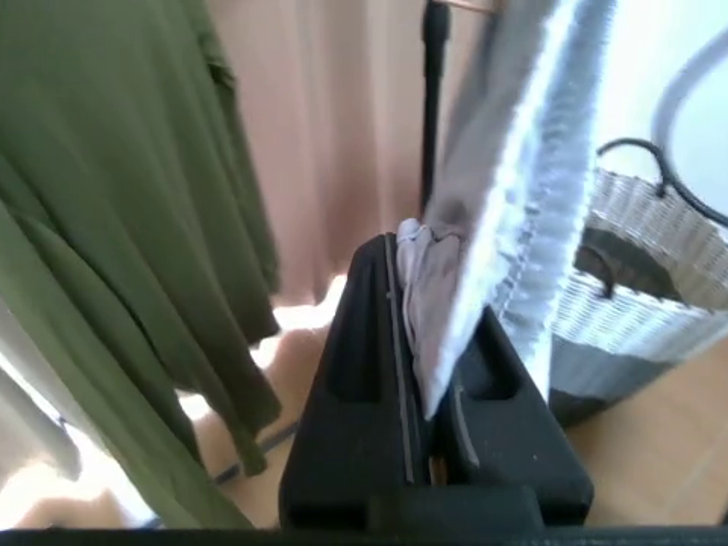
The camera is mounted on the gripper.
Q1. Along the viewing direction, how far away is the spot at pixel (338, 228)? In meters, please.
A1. Somewhere near 1.025 meters.

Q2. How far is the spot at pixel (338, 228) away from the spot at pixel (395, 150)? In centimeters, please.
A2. roughly 19.5 centimeters

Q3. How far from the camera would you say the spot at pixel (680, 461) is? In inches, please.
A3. It's about 37.2 inches away.

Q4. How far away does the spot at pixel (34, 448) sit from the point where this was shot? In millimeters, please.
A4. Roughly 841 millimeters from the viewpoint.

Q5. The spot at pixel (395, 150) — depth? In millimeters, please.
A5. Somewhere near 1002 millimeters.

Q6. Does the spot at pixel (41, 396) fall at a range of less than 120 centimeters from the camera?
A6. Yes.

